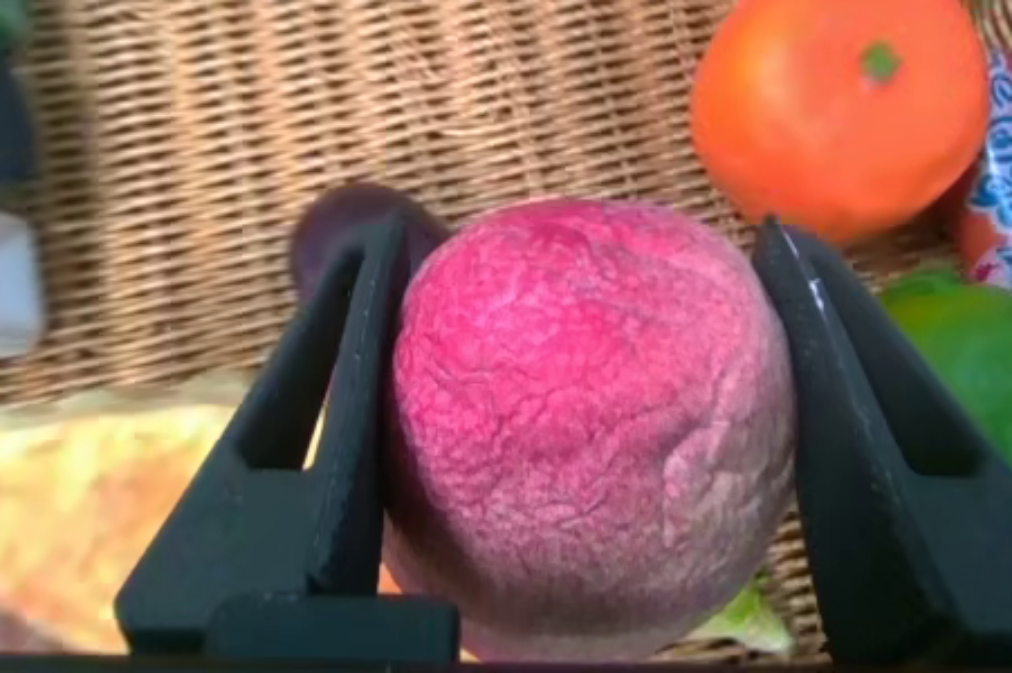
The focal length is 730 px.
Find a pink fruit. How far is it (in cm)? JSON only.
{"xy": [591, 452], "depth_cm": 9.1}
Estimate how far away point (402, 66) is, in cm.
22.7
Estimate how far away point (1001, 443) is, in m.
0.151
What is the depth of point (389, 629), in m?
0.067
